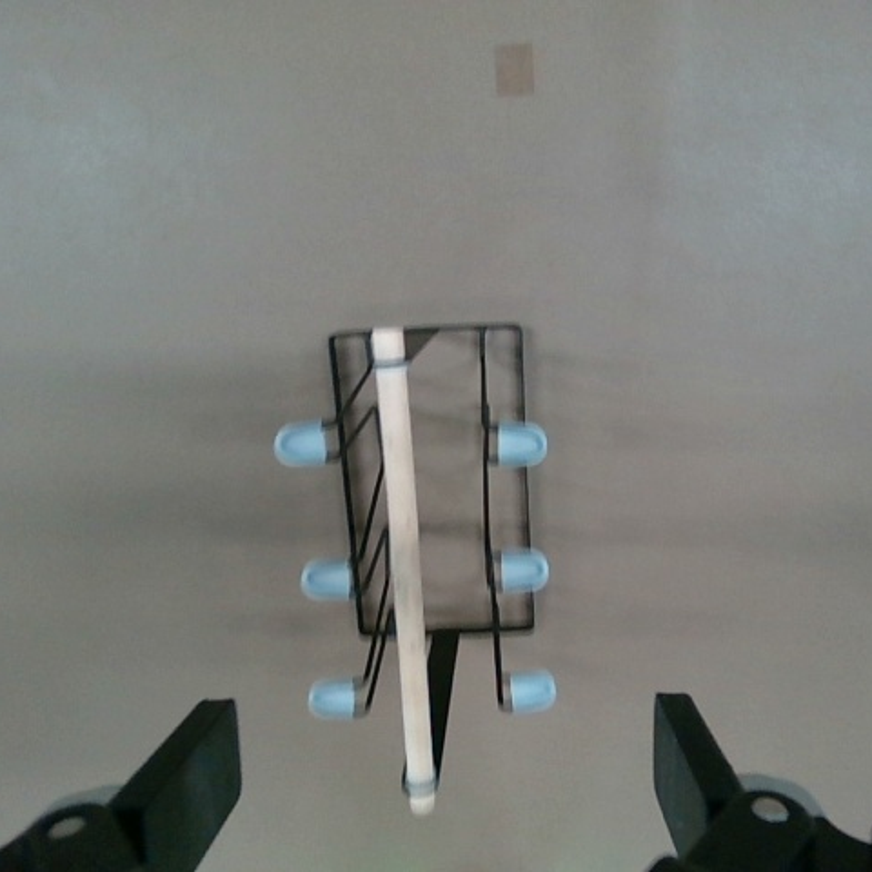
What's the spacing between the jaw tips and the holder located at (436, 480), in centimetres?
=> Close to 34.8cm.
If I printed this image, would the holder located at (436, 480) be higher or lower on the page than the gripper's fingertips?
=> In the image, the holder located at (436, 480) appears higher than the gripper's fingertips.
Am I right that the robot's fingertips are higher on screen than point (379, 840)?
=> Yes.
